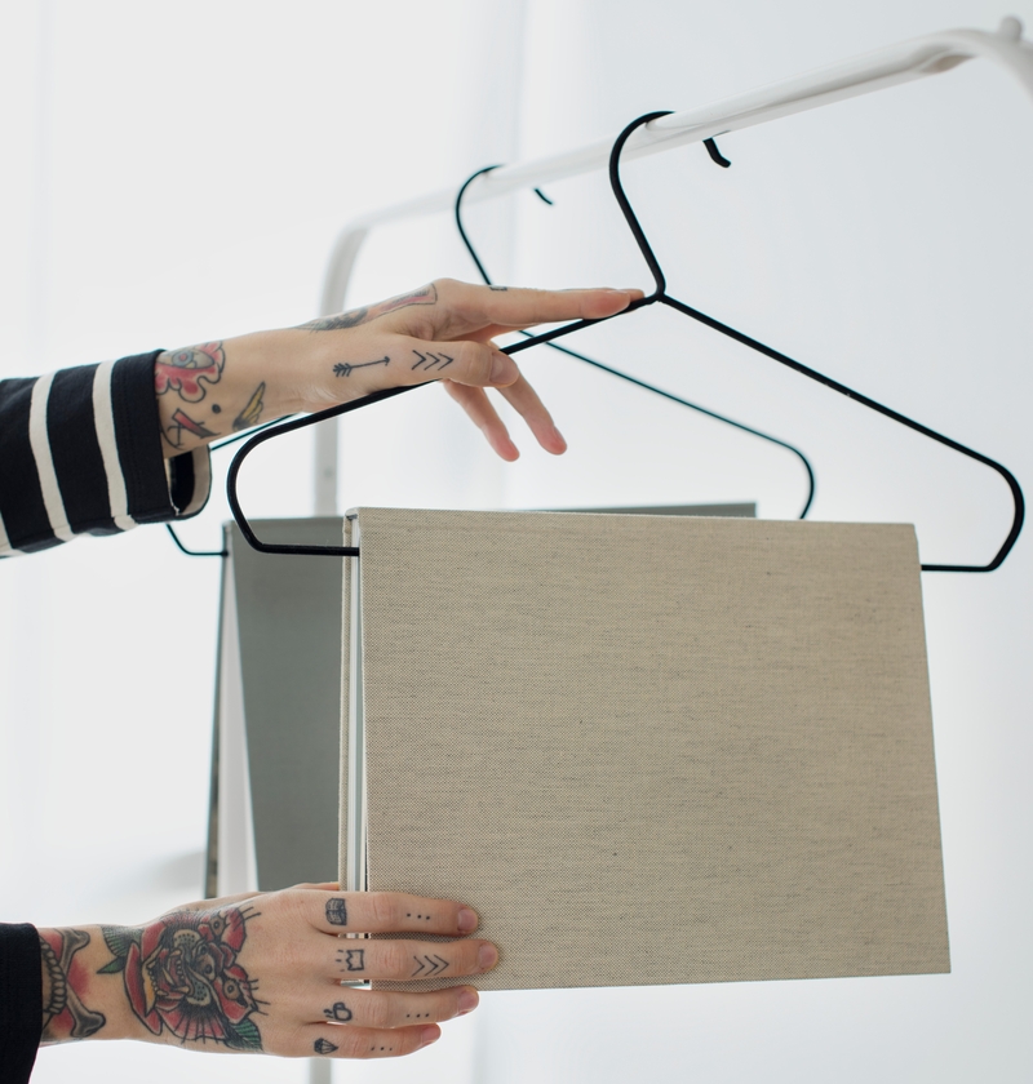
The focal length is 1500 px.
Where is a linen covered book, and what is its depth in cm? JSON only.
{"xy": [646, 741], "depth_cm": 76.0}
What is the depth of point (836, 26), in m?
1.12
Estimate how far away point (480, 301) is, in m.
0.83
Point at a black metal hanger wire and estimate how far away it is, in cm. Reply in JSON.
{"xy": [626, 310], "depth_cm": 81.8}
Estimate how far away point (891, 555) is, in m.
0.81
